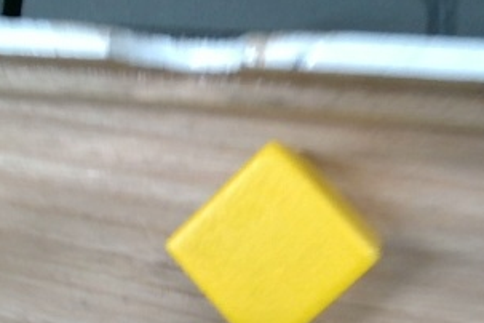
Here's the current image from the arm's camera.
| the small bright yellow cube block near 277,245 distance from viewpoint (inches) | 7 |
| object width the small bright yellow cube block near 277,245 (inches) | 2 |
